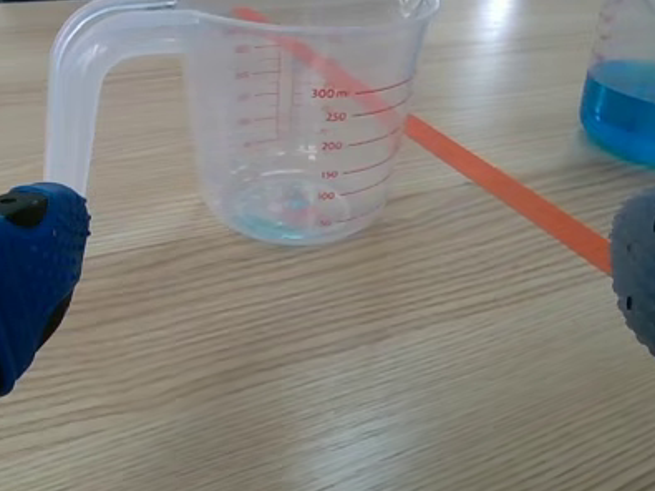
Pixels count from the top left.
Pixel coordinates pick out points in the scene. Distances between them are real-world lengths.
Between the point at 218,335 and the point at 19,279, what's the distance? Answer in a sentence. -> I'd say 0.118 m.
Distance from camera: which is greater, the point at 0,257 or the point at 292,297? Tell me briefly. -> the point at 292,297
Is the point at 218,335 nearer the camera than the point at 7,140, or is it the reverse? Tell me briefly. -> The point at 218,335.
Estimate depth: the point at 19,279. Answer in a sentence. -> The camera is 0.090 m from the point at 19,279.
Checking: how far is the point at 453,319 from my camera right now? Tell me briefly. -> Around 0.222 m.
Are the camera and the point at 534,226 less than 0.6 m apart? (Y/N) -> Y
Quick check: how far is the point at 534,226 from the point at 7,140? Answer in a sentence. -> That's roughly 0.248 m.
